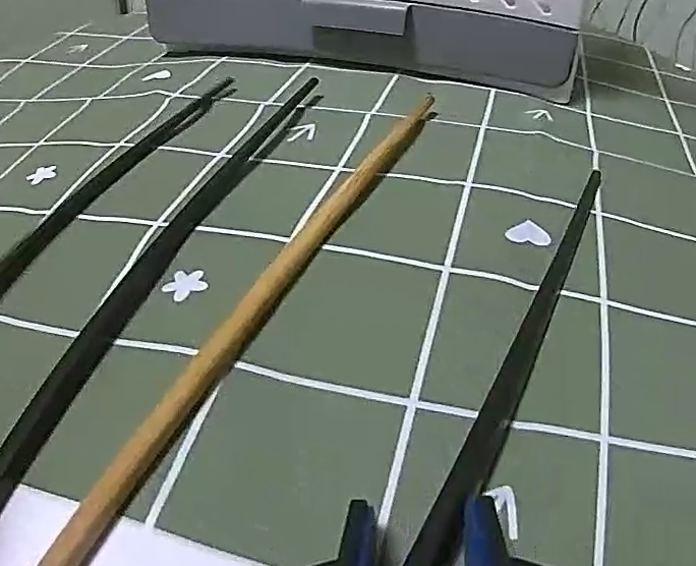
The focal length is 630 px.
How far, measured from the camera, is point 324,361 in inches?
6.28

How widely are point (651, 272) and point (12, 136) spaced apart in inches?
11.44

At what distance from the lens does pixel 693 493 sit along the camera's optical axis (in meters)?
0.13

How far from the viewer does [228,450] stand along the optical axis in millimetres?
139

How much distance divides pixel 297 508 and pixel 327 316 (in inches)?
2.30

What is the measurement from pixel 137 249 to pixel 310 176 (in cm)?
6.8

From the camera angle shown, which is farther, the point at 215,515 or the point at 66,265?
the point at 66,265

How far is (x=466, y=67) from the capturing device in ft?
0.97

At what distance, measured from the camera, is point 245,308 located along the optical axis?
0.548ft

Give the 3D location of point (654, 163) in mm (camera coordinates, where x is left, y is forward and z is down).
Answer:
(-132, 249, -56)

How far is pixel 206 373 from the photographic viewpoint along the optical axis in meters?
0.15

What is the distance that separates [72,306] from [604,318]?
0.16 m

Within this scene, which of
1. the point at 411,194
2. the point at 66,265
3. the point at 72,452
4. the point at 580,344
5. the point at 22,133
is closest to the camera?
the point at 72,452

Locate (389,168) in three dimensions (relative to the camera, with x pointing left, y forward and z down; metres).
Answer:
(-0.015, 0.231, -0.043)

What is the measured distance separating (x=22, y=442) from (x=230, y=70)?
229mm

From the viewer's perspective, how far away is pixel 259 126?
260mm

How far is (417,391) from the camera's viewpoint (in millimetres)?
153

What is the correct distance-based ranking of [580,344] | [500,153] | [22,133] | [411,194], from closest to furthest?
[580,344] < [411,194] < [500,153] < [22,133]

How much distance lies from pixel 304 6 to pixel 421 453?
239mm

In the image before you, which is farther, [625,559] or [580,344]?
[580,344]

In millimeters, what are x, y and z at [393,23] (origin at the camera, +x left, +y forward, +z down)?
(-19, 284, -126)

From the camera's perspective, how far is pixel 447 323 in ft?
0.56

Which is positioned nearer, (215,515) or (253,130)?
(215,515)
